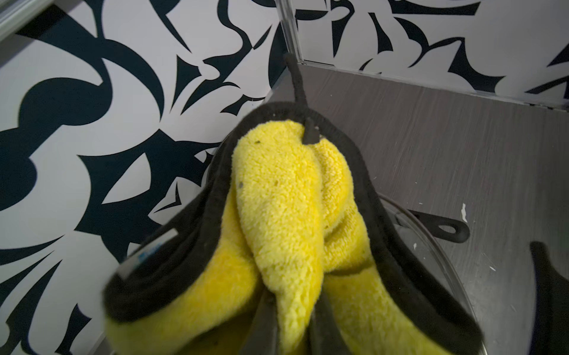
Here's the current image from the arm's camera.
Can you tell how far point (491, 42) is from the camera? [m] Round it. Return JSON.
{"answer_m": 0.43}
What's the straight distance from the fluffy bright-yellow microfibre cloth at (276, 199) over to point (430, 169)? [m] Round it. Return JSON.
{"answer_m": 0.47}
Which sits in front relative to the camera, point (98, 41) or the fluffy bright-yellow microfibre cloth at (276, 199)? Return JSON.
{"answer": "fluffy bright-yellow microfibre cloth at (276, 199)"}
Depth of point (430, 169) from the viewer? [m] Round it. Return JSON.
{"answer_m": 0.43}
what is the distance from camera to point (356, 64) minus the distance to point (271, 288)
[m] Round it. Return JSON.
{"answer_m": 0.55}
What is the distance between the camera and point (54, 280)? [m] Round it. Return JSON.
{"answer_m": 0.36}
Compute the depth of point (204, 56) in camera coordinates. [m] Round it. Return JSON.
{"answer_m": 0.46}
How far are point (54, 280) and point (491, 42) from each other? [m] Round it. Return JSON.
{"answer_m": 0.98}
